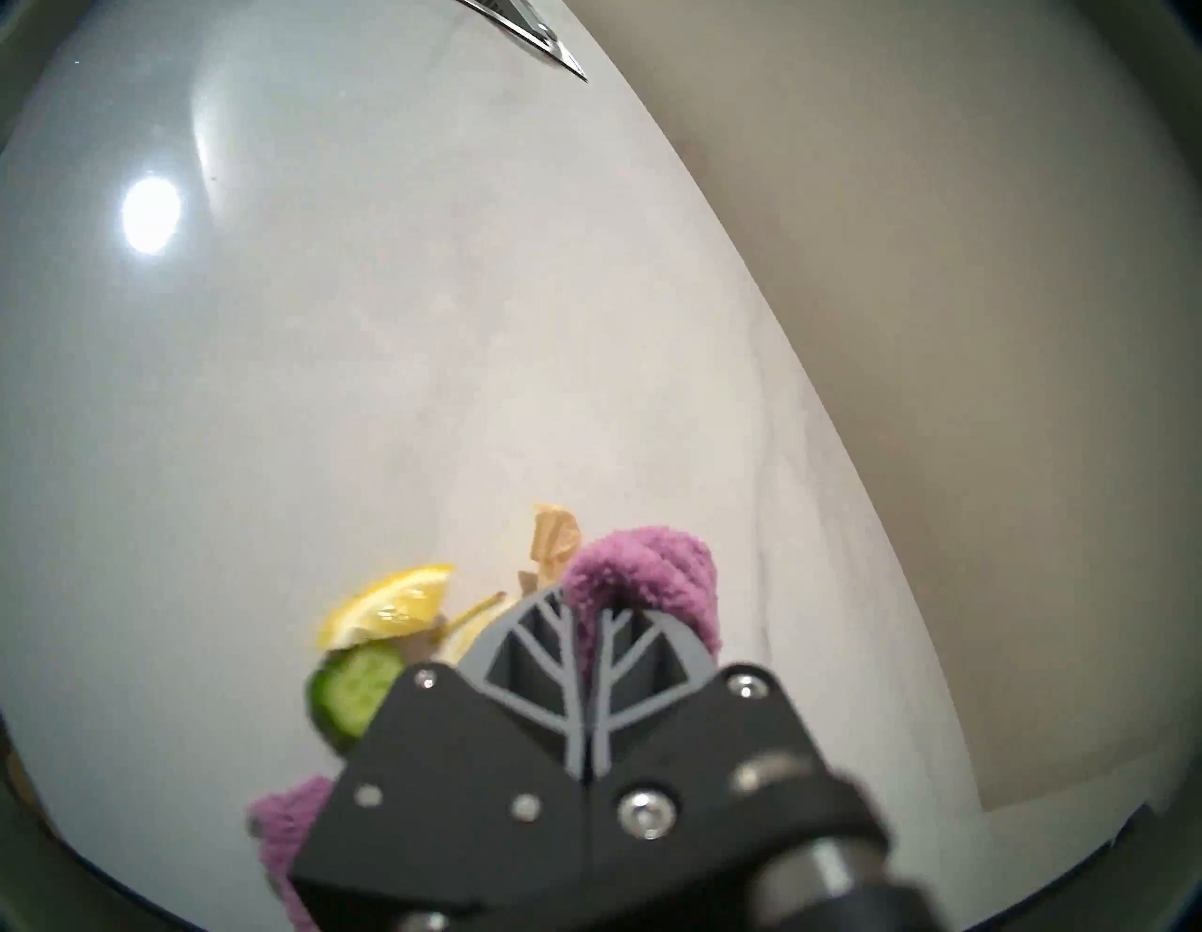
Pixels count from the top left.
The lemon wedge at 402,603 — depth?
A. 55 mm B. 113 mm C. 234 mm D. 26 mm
B.
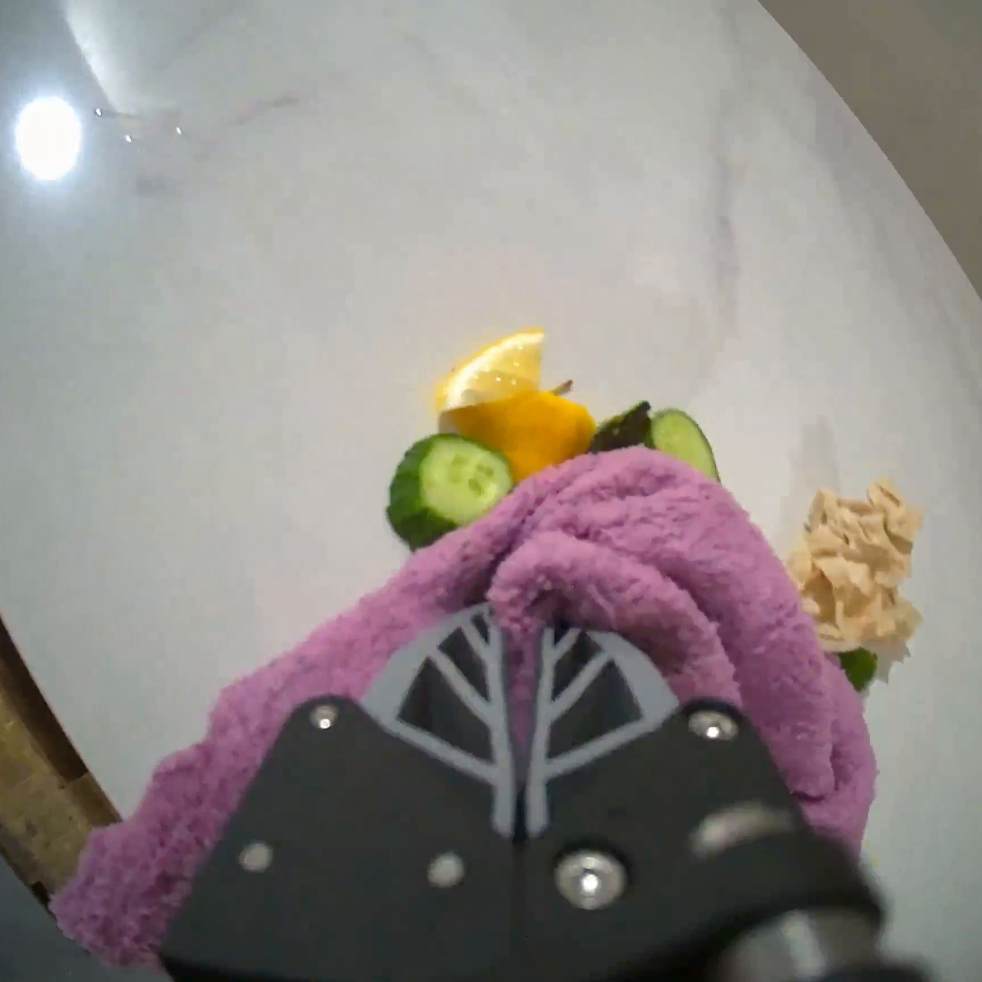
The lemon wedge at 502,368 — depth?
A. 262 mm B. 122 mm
B.
